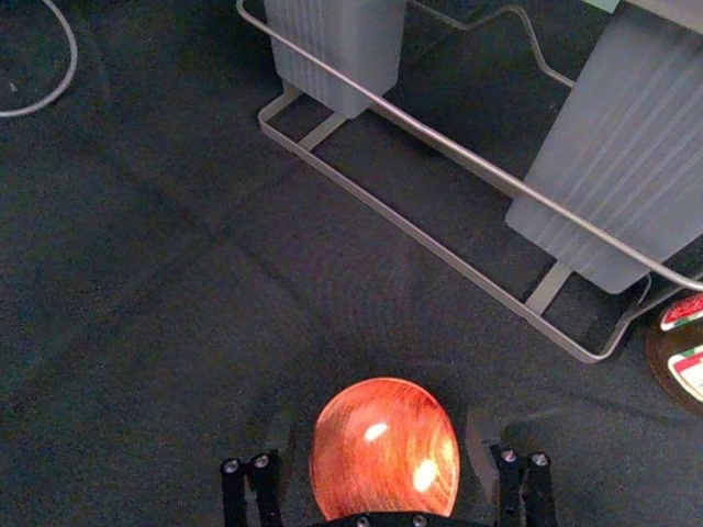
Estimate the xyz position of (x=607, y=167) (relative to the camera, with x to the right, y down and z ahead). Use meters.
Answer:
(0.086, -0.032, 0.143)

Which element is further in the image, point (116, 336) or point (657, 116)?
point (116, 336)

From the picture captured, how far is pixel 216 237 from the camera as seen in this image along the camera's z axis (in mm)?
248

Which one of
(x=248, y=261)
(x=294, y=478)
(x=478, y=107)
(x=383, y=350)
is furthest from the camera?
(x=478, y=107)

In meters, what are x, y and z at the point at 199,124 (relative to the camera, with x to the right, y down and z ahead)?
(-0.099, -0.092, 0.283)

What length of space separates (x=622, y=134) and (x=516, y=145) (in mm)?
153

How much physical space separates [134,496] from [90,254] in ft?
0.43

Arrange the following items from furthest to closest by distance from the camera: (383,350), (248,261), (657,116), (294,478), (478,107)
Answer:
(478,107) → (248,261) → (383,350) → (294,478) → (657,116)

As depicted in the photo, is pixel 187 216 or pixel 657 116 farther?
pixel 187 216

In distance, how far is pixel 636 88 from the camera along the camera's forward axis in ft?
0.40

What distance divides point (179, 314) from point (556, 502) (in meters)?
0.20

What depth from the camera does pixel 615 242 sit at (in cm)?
15.3

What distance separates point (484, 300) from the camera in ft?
0.76

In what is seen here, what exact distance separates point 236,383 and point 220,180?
0.12m

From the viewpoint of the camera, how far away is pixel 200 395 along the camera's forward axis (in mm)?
212

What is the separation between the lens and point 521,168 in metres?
0.27

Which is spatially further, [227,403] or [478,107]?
[478,107]

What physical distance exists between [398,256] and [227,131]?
0.14 m

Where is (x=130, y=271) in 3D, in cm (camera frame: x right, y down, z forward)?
(-12.3, 0.4, 24.1)

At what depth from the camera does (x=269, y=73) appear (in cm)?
30.3

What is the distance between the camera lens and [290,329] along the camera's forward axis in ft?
0.74

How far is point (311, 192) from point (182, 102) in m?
0.12

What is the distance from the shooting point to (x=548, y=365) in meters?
0.22
